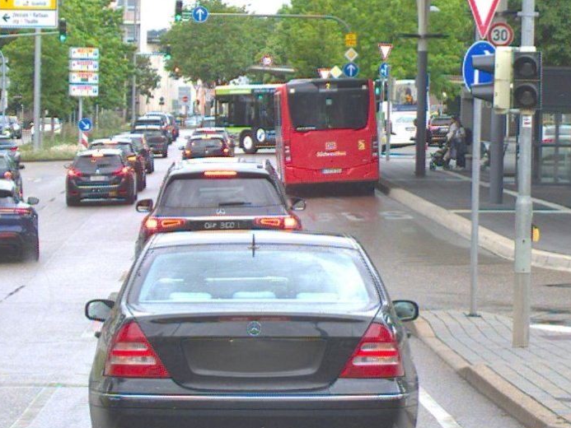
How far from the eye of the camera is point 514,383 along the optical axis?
72.1 ft

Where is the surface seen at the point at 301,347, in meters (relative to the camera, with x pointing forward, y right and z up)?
(13.50, 0.08, -0.64)

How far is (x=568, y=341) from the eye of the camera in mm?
27060

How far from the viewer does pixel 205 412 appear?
13339 mm

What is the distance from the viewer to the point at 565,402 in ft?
65.3

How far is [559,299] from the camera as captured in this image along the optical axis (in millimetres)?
35044

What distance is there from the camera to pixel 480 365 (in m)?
24.9

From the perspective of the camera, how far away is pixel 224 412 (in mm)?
13391

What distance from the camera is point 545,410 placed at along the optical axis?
19.6 m

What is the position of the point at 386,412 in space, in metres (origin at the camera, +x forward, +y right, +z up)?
(13.46, 0.48, -0.94)

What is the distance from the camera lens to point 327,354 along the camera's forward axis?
13.5 m

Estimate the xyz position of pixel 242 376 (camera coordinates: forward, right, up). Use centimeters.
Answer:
(1347, -20, -77)
